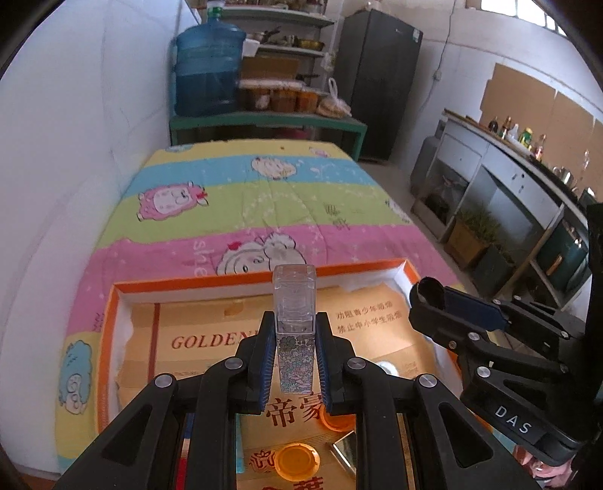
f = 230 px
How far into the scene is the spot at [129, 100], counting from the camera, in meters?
0.298
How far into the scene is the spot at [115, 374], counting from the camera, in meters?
0.127
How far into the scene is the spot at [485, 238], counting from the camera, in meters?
0.963
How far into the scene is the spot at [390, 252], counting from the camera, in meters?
0.301
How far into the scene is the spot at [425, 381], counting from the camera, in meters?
0.064
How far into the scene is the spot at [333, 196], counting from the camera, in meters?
0.382
